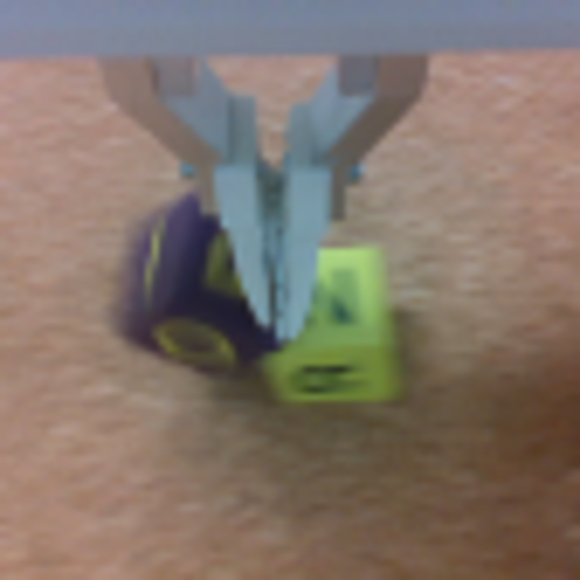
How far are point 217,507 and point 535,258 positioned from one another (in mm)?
126

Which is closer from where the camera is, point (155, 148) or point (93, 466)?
point (93, 466)

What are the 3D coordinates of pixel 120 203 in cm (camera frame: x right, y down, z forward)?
(-6.7, -3.4, 27.9)

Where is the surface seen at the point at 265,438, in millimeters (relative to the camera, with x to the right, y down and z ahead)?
(-9, 44, 216)

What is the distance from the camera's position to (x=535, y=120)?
10.58 inches

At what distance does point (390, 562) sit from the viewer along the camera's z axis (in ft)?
0.627

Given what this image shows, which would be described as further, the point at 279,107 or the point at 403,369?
the point at 279,107

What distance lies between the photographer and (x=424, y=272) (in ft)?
0.785

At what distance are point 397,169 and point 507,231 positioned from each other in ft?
0.157

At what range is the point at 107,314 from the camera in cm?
25.1

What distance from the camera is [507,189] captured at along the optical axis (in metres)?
0.253

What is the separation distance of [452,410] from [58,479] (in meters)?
0.119

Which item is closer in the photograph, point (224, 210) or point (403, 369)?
point (224, 210)

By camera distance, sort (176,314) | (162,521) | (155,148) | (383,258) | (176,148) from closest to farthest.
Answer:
(176,148) < (176,314) < (162,521) < (383,258) < (155,148)

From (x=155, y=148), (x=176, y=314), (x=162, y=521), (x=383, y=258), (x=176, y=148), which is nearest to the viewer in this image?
(x=176, y=148)

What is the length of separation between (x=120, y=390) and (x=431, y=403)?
0.098m

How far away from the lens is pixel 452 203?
25.4cm

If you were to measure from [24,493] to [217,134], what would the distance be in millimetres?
137

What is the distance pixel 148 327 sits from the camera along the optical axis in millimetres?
190

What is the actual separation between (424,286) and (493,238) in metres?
0.030

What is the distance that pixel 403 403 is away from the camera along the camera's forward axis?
215 millimetres

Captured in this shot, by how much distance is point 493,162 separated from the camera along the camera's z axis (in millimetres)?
261

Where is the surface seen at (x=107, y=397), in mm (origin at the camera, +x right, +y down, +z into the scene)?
(-61, 34, 233)
